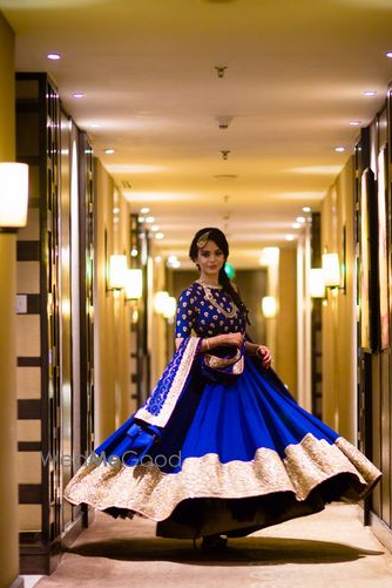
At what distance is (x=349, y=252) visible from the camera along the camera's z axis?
403 inches

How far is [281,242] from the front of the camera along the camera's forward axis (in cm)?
1881

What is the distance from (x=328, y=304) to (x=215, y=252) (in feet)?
15.7

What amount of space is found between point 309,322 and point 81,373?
7.03 m

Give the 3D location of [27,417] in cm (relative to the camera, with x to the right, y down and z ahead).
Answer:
(-92, 67, 710)

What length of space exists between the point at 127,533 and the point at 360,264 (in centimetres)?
247

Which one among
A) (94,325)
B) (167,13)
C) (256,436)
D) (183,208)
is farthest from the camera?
(183,208)

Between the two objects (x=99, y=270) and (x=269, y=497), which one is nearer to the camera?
(x=269, y=497)

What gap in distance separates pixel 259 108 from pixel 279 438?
2282 millimetres

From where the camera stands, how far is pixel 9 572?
19.1 ft

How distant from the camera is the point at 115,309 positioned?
37.2 ft

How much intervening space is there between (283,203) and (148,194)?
5.33 feet

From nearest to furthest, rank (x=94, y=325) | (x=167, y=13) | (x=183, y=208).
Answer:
(x=167, y=13)
(x=94, y=325)
(x=183, y=208)

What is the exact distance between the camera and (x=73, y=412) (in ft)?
27.5

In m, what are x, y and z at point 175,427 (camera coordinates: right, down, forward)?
(-0.11, 0.74, 7.24)

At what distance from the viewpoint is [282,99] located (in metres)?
7.98

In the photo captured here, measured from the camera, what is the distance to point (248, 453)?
274 inches

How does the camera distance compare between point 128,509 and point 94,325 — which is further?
point 94,325

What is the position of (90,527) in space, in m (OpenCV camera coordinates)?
(-0.71, 1.57, 8.73)

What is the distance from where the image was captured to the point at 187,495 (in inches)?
267

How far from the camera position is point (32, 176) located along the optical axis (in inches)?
281

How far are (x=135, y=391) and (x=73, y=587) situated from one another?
818 cm
